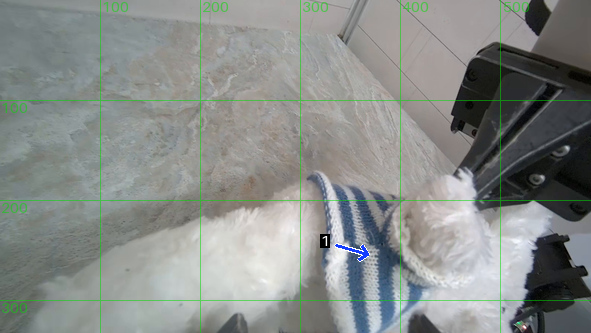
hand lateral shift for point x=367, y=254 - Right by 2.0cm
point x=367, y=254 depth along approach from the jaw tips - 2.7cm
